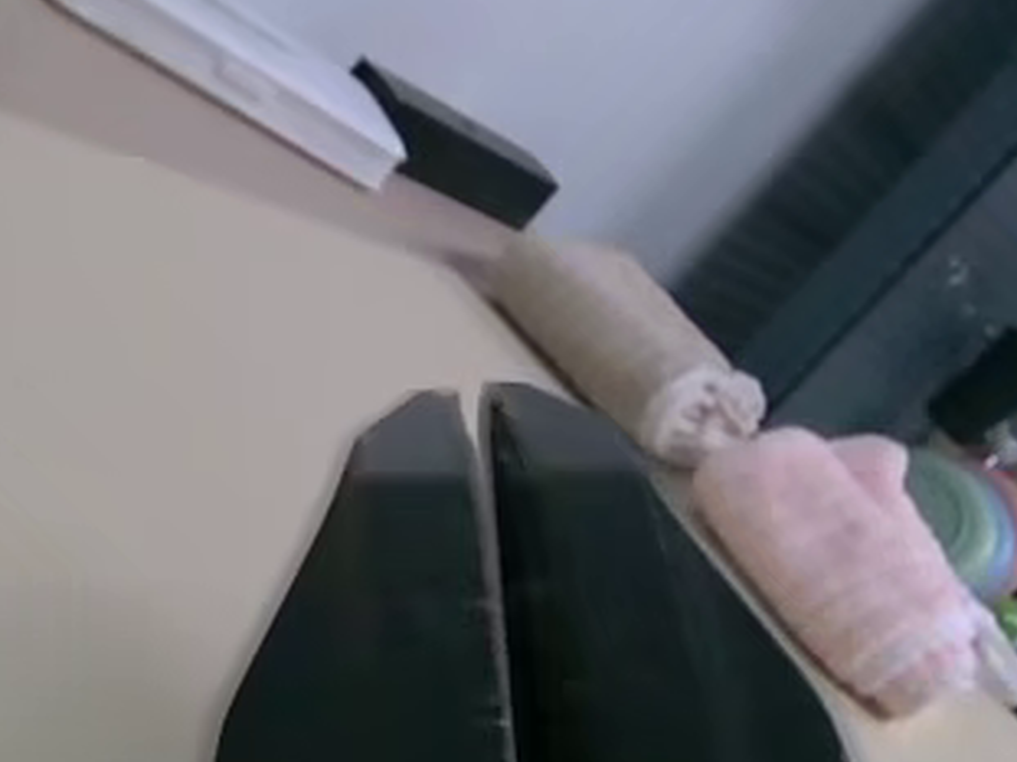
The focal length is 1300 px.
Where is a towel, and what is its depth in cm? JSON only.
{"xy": [590, 305], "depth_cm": 61.2}
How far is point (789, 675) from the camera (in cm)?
6.9
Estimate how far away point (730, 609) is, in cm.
7.2
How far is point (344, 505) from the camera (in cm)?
8.4
